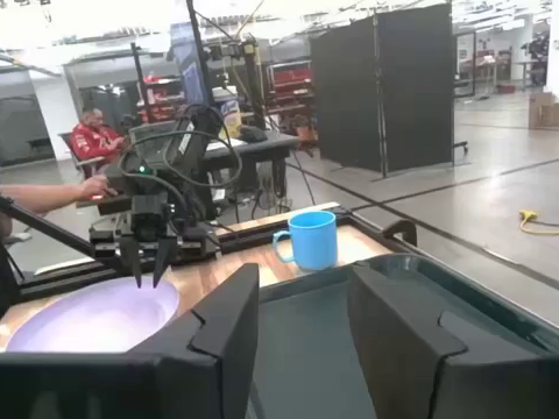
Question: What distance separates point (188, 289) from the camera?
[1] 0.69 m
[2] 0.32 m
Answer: 1

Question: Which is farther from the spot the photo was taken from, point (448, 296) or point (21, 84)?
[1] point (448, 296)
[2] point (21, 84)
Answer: 2

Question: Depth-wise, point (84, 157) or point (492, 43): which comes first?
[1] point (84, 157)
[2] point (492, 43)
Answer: 1

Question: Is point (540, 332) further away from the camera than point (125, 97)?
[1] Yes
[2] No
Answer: 2

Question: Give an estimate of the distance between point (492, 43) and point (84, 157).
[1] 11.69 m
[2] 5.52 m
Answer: 2

